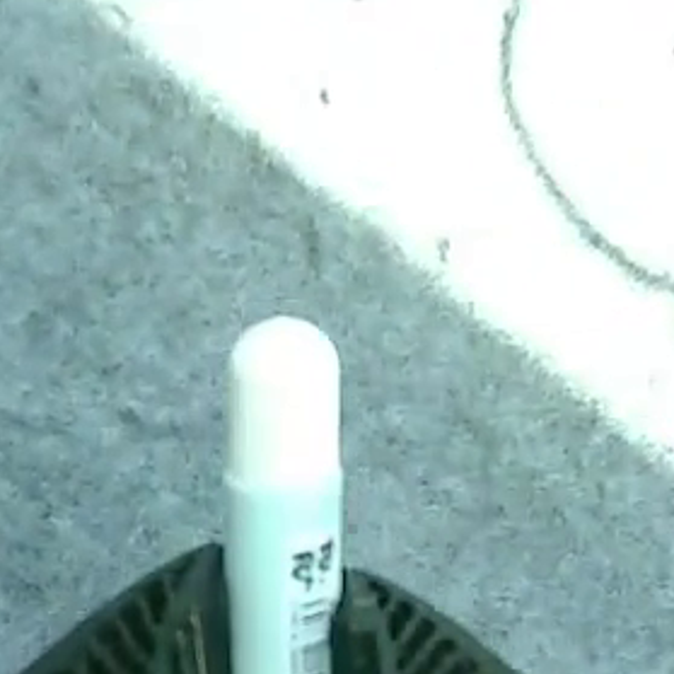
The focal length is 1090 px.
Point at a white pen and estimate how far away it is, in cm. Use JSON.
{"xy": [281, 503], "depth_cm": 11.4}
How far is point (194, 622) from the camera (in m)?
0.117
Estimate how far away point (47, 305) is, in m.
0.202
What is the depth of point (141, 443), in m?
0.206
